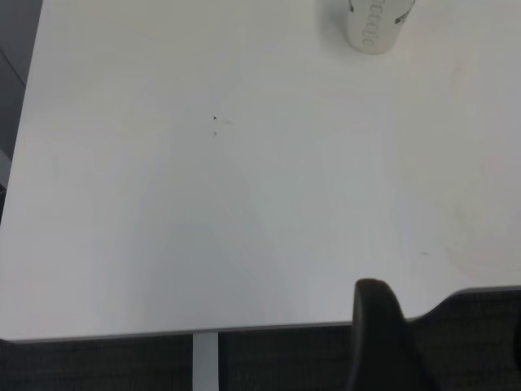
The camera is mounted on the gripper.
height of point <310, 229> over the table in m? 0.000 metres.
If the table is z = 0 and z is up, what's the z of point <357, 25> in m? 0.042 metres.
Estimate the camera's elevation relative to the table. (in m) 0.463 metres.
